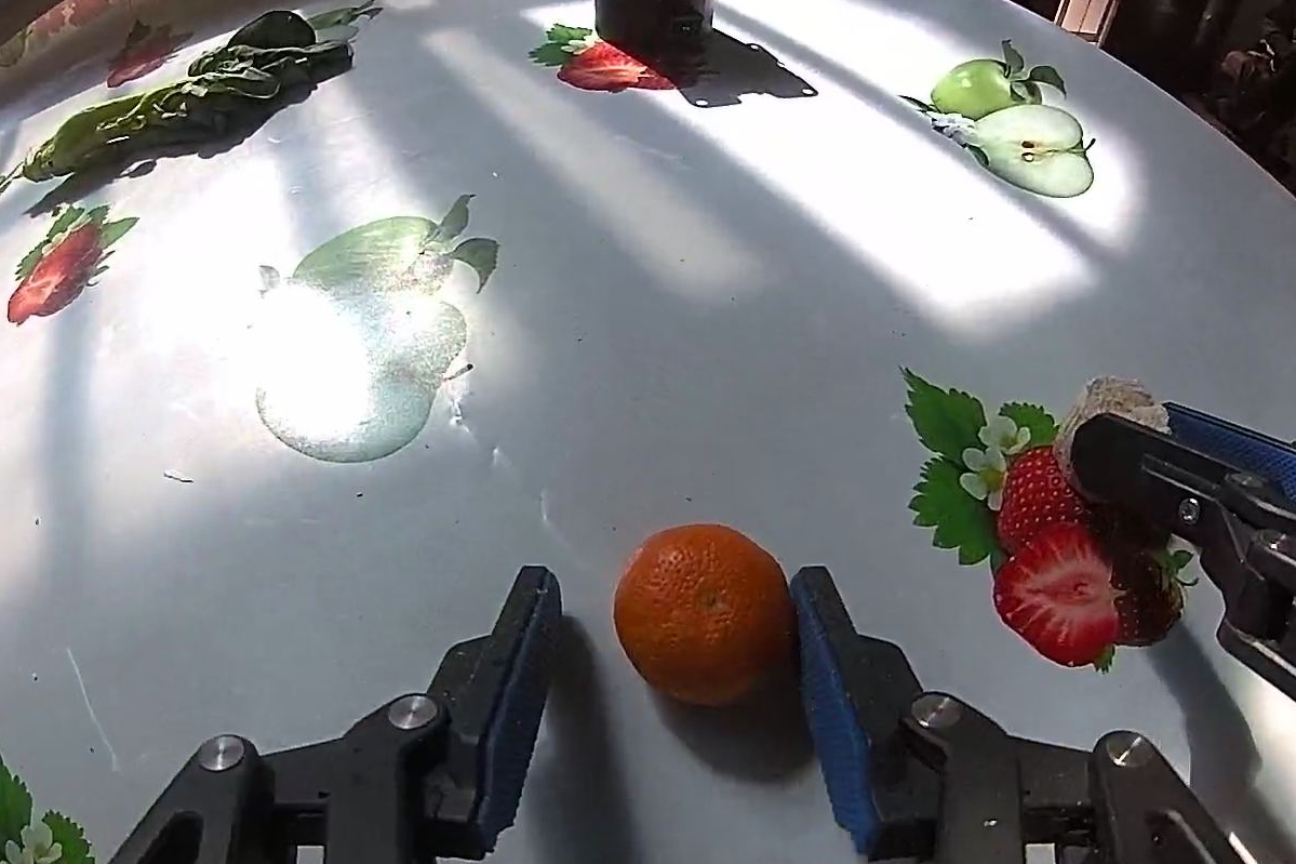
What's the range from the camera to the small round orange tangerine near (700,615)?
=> Roughly 10.0 centimetres
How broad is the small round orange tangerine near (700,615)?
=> Roughly 2.9 centimetres
